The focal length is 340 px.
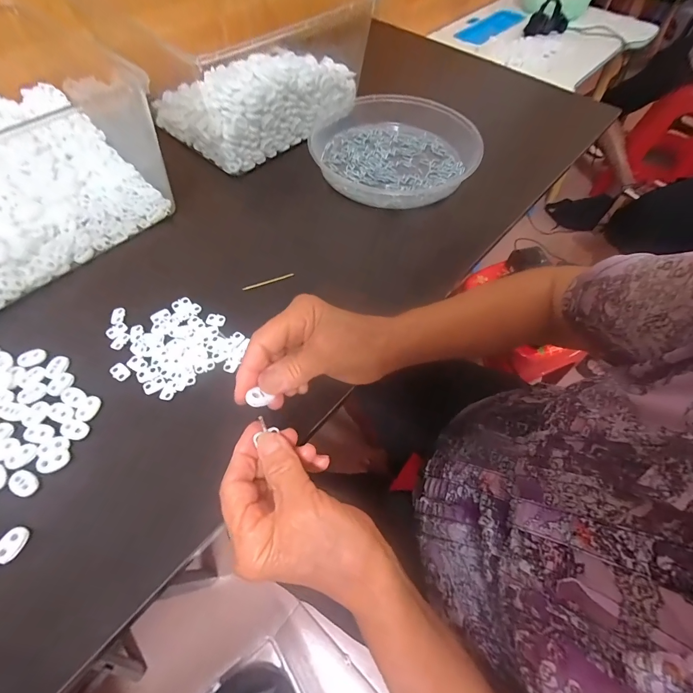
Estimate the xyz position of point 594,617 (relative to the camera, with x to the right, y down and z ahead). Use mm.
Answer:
(142, 155, 198)

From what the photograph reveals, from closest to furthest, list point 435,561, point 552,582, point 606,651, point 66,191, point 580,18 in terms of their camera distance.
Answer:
point 606,651, point 552,582, point 435,561, point 66,191, point 580,18

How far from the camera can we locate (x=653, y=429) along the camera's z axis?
0.209 meters

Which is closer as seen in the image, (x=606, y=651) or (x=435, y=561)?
(x=606, y=651)

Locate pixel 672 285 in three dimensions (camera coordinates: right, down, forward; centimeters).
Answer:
(20.6, -3.8, 21.8)

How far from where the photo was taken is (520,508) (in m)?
0.263

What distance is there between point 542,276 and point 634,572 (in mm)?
241

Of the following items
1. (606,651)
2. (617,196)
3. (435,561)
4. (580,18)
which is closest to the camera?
(606,651)

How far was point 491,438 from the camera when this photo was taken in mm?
350

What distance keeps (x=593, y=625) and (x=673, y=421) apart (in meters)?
0.126

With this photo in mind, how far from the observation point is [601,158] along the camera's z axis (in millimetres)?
1706

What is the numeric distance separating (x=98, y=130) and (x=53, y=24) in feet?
0.419

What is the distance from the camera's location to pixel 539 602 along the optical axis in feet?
0.738

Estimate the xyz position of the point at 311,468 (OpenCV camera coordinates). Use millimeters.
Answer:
(-26, 90, 255)

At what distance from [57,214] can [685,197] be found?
1266 millimetres

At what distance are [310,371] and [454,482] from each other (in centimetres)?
20.8

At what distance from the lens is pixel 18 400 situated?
30.3cm

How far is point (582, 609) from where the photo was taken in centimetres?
20.5

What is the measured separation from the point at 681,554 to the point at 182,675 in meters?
1.056

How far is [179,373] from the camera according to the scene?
323 mm

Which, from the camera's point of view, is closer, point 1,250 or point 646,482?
point 646,482

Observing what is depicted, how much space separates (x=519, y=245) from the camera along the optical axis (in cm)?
84.9

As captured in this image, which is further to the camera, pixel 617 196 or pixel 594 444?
pixel 617 196
